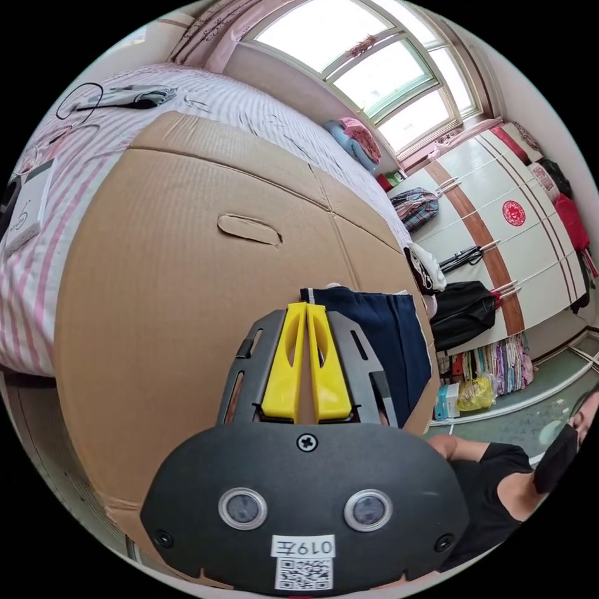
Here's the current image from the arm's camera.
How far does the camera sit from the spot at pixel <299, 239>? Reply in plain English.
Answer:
The estimated depth of the spot at pixel <299, 239> from the camera is 510mm.
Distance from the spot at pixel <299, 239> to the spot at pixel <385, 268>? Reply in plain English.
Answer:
Measured point to point, the spot at pixel <385, 268> and the spot at pixel <299, 239> are 597mm apart.
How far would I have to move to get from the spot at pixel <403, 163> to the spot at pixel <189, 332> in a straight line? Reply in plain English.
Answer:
In the real scene, the spot at pixel <403, 163> and the spot at pixel <189, 332> are separated by 5356mm, point to point.
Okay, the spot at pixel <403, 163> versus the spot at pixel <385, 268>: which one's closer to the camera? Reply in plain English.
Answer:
Between the spot at pixel <403, 163> and the spot at pixel <385, 268>, the one closer to the camera is the spot at pixel <385, 268>.
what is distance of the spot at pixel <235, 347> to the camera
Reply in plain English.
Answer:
The depth of the spot at pixel <235, 347> is 288mm.
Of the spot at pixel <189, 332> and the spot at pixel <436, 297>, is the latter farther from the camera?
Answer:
Yes
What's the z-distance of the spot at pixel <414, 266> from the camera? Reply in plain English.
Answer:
Along the camera's viewing axis, the spot at pixel <414, 266> is 1438mm out.
